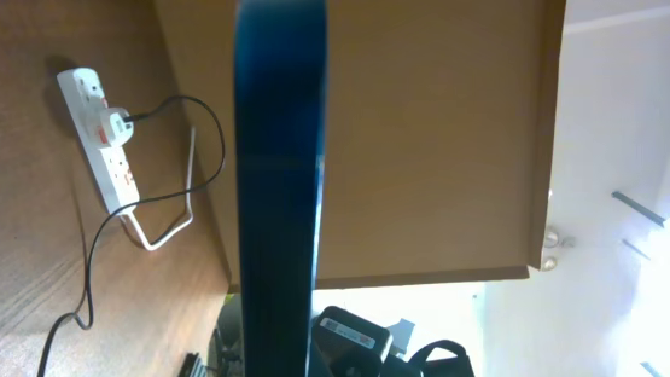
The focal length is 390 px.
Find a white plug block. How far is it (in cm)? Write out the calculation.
Position in the image: (105, 132)
Endpoints: (82, 68), (132, 200)
Size in the image = √((132 − 82)² + (200 − 68)²) = 141 px
Physical size ≈ 19.3 cm
Distance from the camera = focal length × physical size / size in the image = 390 × 19.3 / 141 = 53.4 cm
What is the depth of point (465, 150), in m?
0.868
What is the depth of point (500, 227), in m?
0.935
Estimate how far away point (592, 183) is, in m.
2.475
